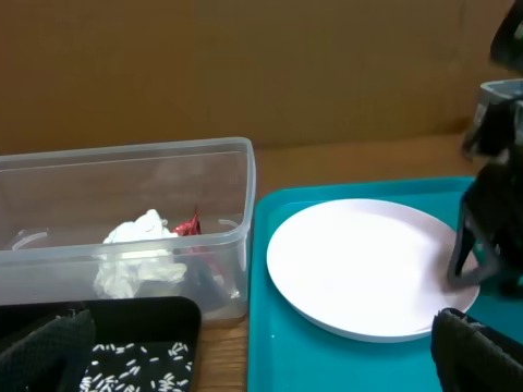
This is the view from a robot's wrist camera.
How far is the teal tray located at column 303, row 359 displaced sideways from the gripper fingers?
0.029 meters to the right.
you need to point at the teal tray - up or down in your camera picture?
Down.
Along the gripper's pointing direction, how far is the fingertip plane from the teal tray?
About 0.113 meters.
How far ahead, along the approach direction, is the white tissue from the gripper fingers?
About 0.134 meters.
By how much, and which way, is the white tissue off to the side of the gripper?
0.097 meters to the left.
